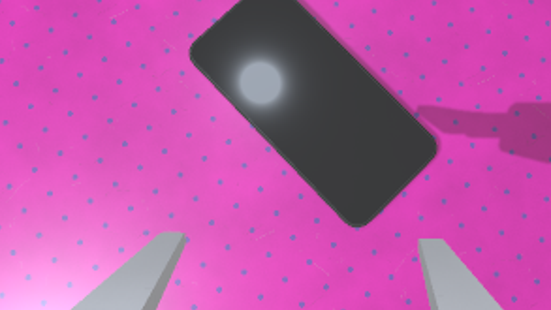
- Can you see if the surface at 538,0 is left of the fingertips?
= No
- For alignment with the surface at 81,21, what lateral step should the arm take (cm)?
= left 16
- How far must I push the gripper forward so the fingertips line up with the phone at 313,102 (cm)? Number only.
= 17
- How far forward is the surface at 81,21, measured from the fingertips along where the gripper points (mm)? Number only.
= 203
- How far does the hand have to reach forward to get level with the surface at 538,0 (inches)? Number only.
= 9
